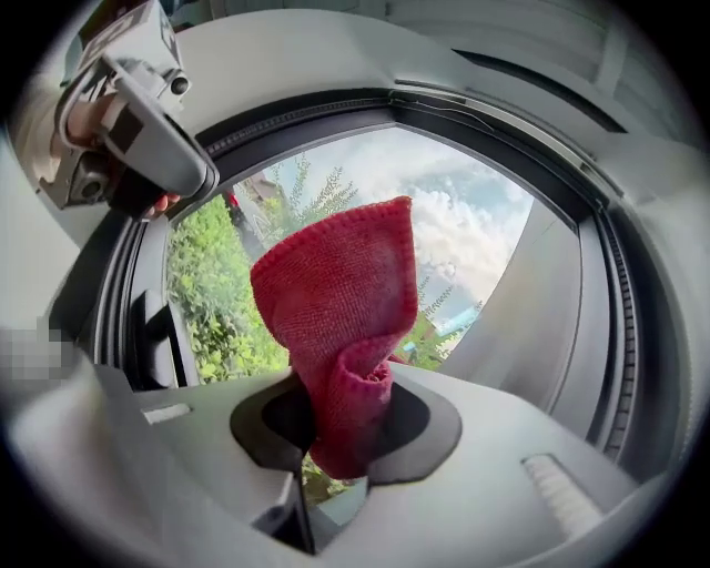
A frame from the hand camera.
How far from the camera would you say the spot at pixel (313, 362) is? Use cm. 6.9 centimetres
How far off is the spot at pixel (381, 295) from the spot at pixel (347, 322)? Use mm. 18 millimetres
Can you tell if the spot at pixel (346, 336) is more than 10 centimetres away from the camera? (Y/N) N
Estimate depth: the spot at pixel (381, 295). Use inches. 2.8 inches
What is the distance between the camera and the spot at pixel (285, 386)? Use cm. 6.7 centimetres
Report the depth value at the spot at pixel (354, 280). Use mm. 68 millimetres
